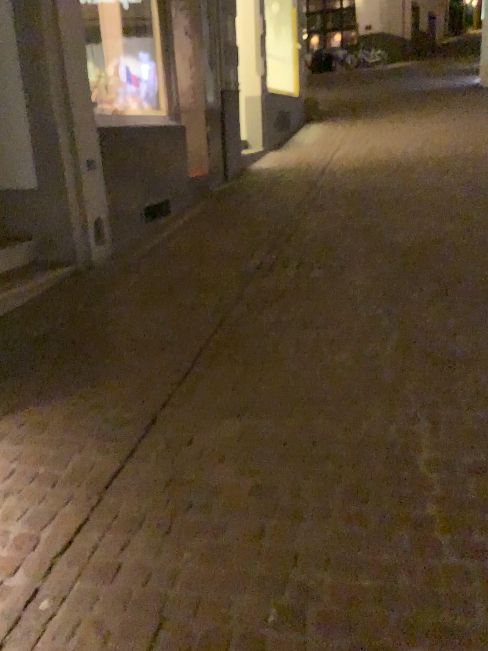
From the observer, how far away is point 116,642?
1619 mm

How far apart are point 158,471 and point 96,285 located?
88.0 inches

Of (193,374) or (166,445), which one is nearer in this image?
(166,445)

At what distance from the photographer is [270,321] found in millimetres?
3576

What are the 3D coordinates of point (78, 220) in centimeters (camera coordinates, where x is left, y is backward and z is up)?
(116, -444, 73)

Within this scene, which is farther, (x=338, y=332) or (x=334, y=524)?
(x=338, y=332)

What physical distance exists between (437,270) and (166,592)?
3.02 m

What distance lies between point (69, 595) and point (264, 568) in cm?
56

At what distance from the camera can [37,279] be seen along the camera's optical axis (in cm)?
424

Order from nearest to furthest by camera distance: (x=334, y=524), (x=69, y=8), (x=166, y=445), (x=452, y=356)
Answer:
(x=334, y=524) → (x=166, y=445) → (x=452, y=356) → (x=69, y=8)

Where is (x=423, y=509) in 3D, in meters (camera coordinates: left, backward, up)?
(-0.57, -2.00, -0.58)

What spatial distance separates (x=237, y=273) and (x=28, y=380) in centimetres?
183

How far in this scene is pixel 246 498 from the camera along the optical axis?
212 cm

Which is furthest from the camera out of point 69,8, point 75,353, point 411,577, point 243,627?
point 69,8

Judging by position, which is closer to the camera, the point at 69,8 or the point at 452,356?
the point at 452,356

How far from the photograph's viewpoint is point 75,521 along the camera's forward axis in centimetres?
209

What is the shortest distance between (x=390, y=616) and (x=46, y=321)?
2.69m

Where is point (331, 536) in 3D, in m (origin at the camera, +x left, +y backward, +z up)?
(-0.27, -1.91, -0.64)

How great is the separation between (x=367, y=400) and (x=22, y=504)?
141 cm

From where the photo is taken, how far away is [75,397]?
2.86 metres

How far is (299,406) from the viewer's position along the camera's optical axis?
2.66 meters

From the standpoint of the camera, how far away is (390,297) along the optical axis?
379 cm

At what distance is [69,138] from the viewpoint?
432 cm
